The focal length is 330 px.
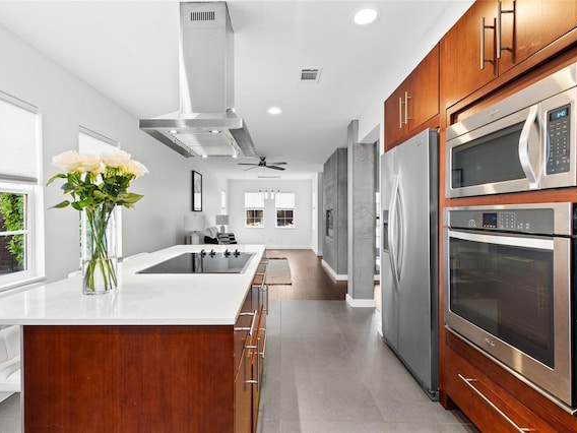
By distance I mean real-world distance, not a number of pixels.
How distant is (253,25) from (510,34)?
1509 mm

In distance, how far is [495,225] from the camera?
1.60m

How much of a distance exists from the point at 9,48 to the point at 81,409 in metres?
2.56

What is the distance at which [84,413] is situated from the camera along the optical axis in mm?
1138

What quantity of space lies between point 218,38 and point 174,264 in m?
1.52

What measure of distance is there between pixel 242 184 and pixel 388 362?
32.0 feet

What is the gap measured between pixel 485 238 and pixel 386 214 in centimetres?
138

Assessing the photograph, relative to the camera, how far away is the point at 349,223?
487 cm

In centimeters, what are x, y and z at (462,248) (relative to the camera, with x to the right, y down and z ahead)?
(99, 18, 190)

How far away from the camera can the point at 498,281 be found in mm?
1613

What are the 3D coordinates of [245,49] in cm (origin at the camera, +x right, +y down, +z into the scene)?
(-34, -130, 253)

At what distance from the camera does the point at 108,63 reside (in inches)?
109

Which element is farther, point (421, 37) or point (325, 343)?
point (325, 343)

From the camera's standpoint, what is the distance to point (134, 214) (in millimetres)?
4103

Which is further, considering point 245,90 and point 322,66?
point 245,90

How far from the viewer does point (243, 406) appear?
54.9 inches

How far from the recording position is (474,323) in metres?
1.78

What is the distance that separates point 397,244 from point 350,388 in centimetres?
116

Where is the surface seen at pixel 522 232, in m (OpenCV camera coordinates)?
(0.98, 0.07, 1.42)

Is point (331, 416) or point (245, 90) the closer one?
point (331, 416)

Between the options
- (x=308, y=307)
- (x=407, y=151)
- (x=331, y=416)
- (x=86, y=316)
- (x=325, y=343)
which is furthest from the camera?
(x=308, y=307)

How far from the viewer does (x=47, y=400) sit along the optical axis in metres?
1.13

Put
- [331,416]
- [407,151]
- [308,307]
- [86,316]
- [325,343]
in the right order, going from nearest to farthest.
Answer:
[86,316] → [331,416] → [407,151] → [325,343] → [308,307]
